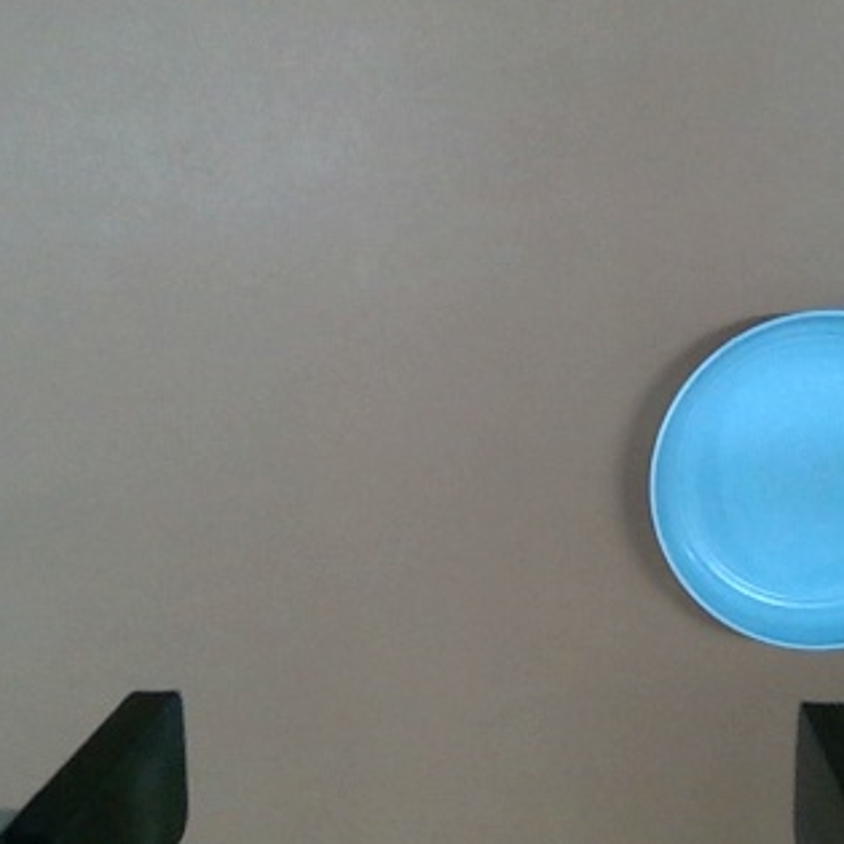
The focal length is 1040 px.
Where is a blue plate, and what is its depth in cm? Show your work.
Location: (826, 454)
Edges: (825, 312), (825, 647)
Size in the image = 647 - 312 = 335 px
Actual size: about 19.6 cm
Distance = focal length * actual size / size in the image = 1040 * 19.6 / 335 = 60.8 cm
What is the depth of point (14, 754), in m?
0.636
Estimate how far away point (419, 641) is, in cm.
62.6
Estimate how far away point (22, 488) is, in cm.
61.0
